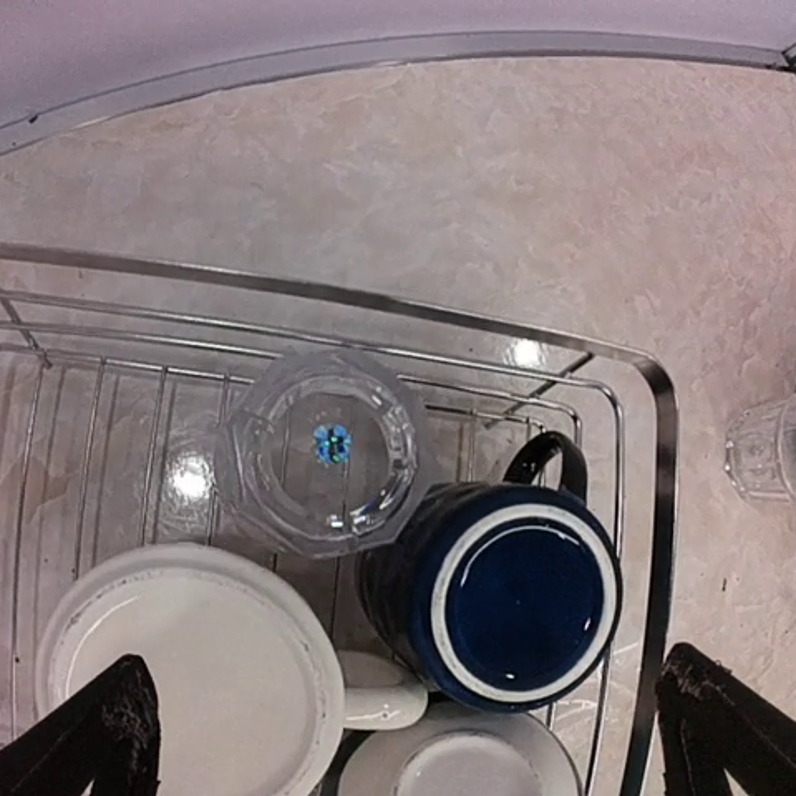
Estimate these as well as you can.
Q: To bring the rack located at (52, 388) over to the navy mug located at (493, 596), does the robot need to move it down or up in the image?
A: Down.
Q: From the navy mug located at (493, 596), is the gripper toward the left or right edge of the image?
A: Left.
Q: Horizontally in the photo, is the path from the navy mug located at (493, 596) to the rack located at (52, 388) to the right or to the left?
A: Left.
